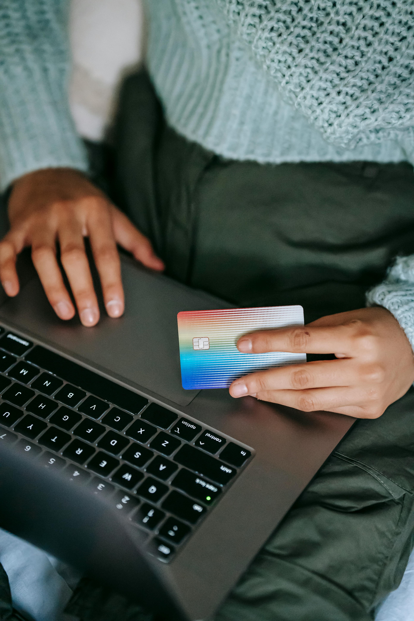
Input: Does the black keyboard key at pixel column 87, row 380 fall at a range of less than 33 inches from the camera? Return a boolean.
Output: True
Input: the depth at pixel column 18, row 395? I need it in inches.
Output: 16.9
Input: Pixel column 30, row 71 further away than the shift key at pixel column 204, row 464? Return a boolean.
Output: True
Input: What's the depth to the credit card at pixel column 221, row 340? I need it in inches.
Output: 17.1
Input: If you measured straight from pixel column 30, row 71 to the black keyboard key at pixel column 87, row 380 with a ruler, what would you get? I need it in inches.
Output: 12.9
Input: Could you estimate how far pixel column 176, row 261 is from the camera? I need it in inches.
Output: 22.4
